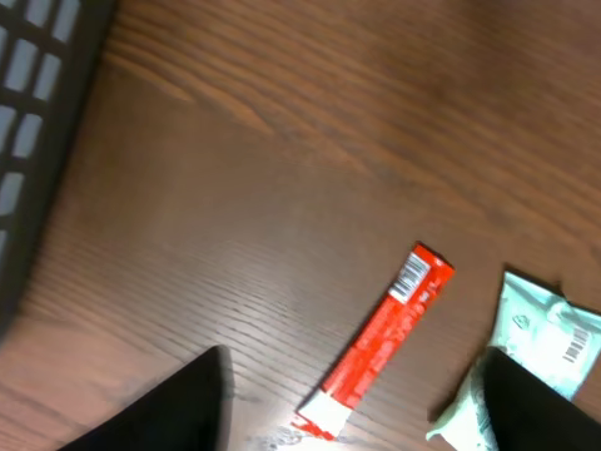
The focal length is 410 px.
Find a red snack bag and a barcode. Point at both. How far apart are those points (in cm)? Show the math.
Red snack bag: pixel (323, 414), depth ≈ 28.7 cm
Barcode: pixel (415, 269), depth ≈ 28.4 cm
Gap across the image ≈ 12.1 cm
Depth gap = 28.7 - 28.4 = 0.3 cm
Distance = √(gap across the image² + depth gap²) = √(12.1² + 0.3²) = 12.1 cm
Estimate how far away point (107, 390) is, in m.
0.297
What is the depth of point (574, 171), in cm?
28.8
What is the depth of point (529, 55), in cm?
28.6
